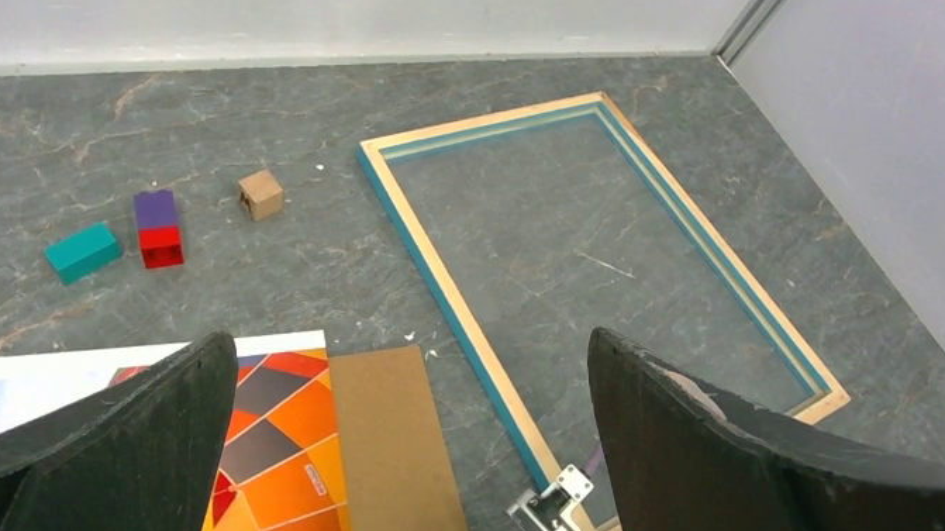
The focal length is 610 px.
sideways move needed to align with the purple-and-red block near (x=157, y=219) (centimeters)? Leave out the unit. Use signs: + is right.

-21.5

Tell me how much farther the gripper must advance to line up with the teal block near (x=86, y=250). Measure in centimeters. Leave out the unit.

24.6

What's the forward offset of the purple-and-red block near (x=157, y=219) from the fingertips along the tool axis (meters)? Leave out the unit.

0.277

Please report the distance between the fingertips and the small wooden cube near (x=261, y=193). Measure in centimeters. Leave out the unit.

43.3

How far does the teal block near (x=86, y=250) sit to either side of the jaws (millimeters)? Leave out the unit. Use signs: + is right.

-265

